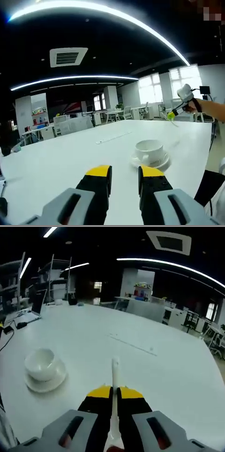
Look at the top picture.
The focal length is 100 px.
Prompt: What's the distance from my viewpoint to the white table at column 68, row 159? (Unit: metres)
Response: about 0.422 m

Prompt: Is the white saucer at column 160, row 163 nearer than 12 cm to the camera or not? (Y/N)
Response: N

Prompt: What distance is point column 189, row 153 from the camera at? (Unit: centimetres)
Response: about 27.5 cm

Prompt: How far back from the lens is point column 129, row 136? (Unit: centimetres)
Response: about 64.8 cm

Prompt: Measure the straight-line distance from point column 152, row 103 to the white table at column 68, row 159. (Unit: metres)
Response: about 5.630 m

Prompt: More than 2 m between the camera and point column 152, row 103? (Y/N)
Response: Y

